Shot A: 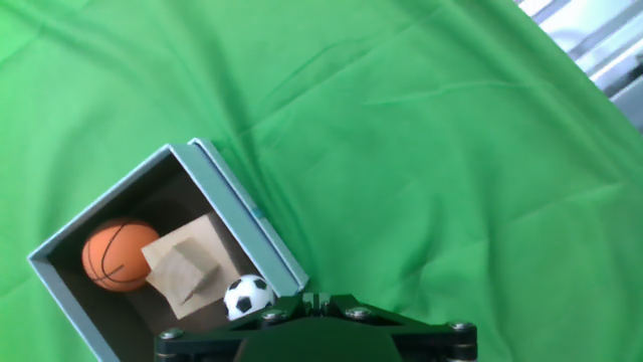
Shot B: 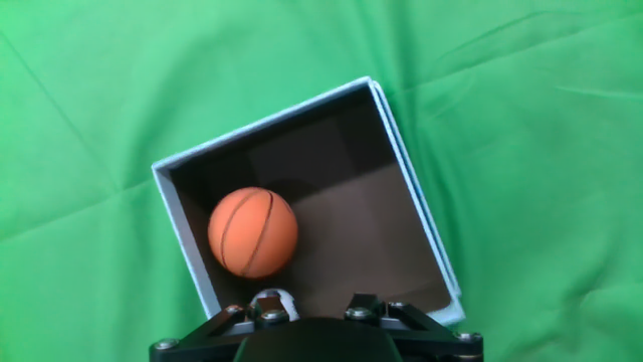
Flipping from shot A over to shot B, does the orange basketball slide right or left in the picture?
right
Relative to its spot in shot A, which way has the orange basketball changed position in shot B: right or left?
right
